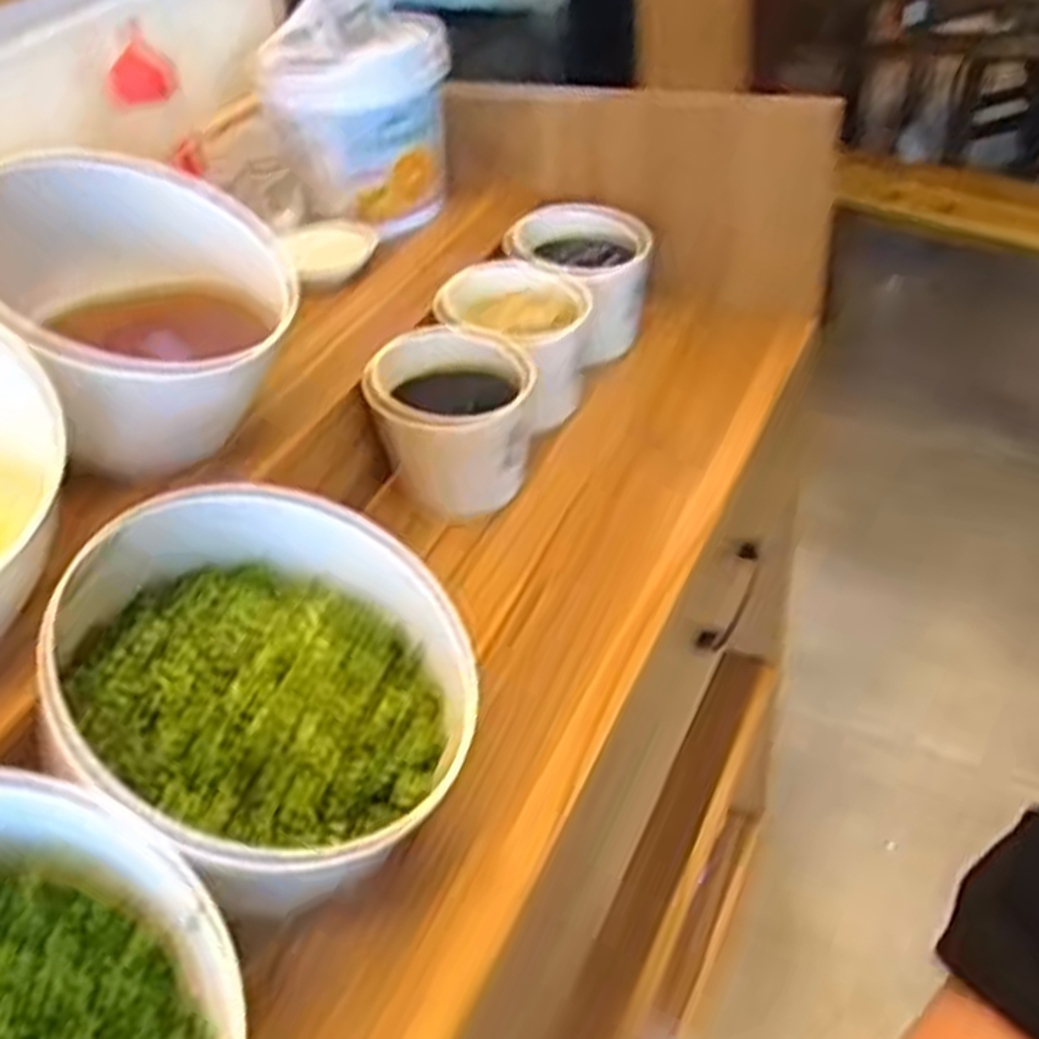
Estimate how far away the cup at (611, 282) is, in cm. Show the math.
Edge pixels: (587, 203), (587, 369)
Physical size ~ 14.6 cm
Size in pixels = 369 - 203 = 166 px
Focal length ~ 1130 px
Distance from the camera = focal length * physical size / size in pixels = 1130 * 14.6 / 166 = 99.4 cm
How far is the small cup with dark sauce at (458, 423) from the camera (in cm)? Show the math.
Edge pixels: (451, 327), (451, 521)
Physical size ~ 14.7 cm
Size in pixels = 521 - 327 = 194 px
Distance from the camera = focal length * physical size / size in pixels = 1130 * 14.7 / 194 = 85.6 cm
